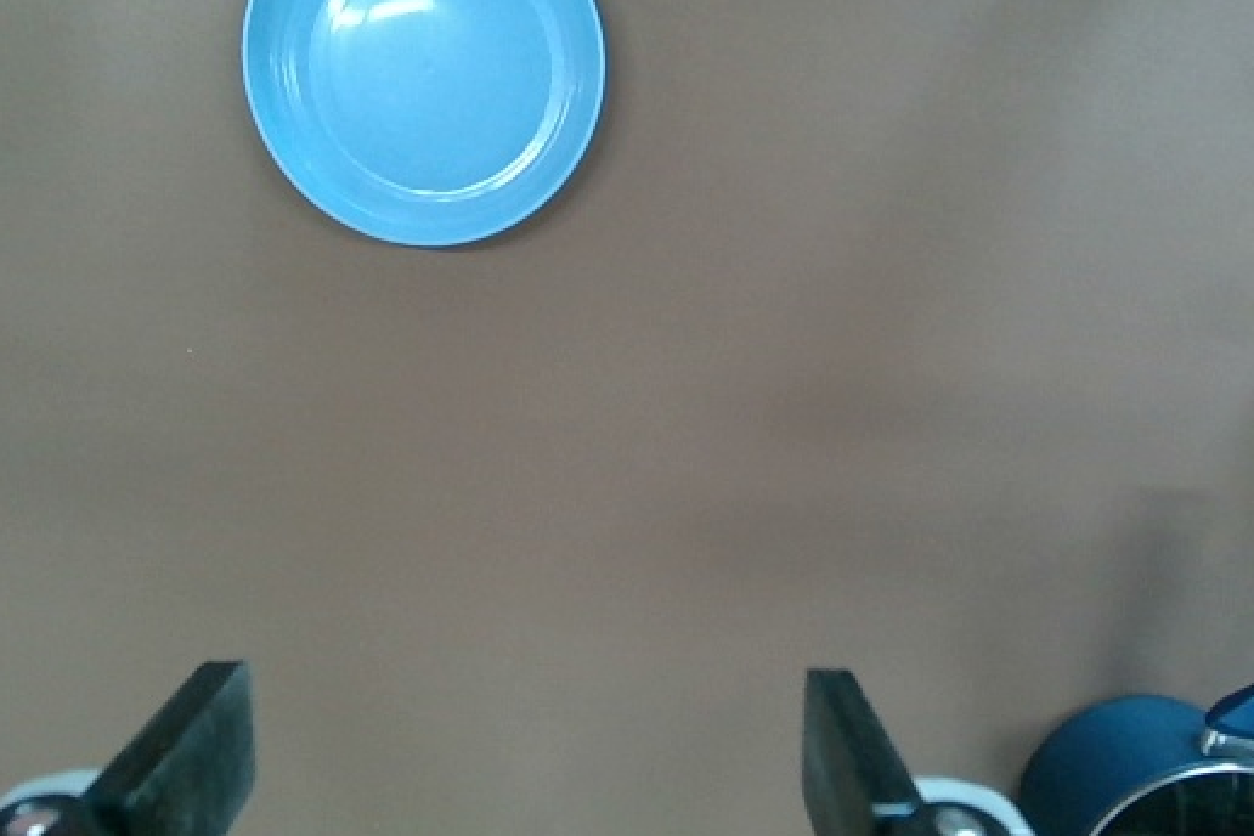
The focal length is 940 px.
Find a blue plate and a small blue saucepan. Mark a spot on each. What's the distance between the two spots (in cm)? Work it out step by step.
Blue plate: at (424, 40), depth ≈ 53.1 cm
Small blue saucepan: at (1136, 764), depth ≈ 56.9 cm
Offset in the image plane ≈ 60.5 cm
Depth offset = 56.9 - 53.1 = 3.8 cm
Straight-line distance = sqrt(offset in the image plane^2 + depth offset^2) = sqrt(60.5^2 + 3.8^2) = 60.6 cm
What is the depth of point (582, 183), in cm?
55.4
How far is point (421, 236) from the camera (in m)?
0.54
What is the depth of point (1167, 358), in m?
0.58
